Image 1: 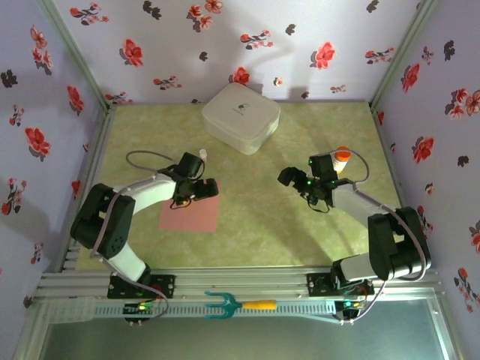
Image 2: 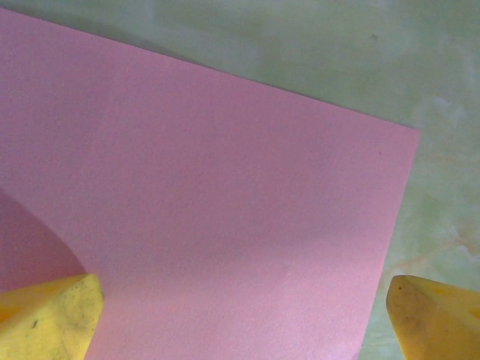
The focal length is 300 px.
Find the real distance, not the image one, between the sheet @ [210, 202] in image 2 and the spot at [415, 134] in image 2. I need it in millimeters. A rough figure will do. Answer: 85 mm
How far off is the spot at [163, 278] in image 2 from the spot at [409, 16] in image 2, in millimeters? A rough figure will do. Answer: 128 mm
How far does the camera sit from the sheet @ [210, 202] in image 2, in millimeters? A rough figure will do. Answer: 99 mm
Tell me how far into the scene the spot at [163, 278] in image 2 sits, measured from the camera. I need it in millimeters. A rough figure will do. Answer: 99 mm
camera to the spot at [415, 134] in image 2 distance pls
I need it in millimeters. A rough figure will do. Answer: 115 mm
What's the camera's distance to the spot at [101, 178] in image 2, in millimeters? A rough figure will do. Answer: 89 mm
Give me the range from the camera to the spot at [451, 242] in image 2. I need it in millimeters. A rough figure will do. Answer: 130 mm
